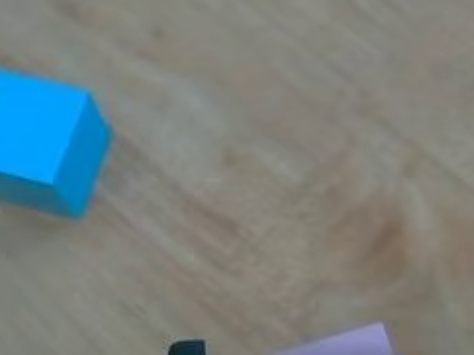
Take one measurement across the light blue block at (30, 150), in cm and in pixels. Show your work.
Actual size ~ 3.9 cm
Edge pixels: (12, 201), (56, 82)
Apparent size = sqrt((56 - 12)**2 + (201 - 82)**2) = 127 px
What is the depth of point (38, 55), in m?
0.26
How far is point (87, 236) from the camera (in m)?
0.23
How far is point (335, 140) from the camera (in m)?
0.25
